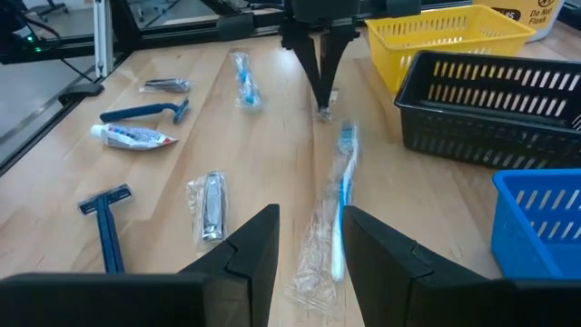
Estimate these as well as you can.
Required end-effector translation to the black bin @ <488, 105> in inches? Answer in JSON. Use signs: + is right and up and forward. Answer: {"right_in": 7.8, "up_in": 0.3, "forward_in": 8.2}
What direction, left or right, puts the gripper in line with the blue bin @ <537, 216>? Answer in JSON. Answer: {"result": "right"}
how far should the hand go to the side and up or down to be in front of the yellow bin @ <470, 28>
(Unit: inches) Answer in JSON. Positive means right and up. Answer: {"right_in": 9.1, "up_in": 3.5}
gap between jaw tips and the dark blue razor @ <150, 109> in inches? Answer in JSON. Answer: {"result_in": 12.5}
